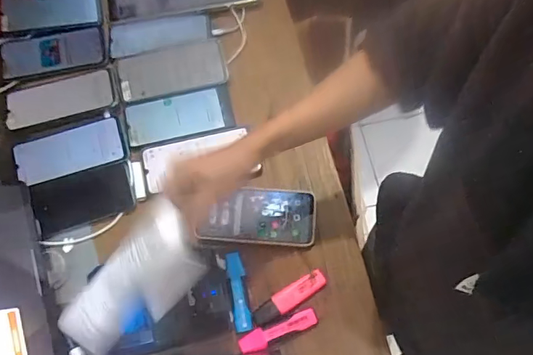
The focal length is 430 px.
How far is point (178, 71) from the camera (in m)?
0.665
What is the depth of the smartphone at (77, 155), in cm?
63.8
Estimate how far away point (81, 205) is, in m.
0.615
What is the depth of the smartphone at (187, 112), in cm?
64.8
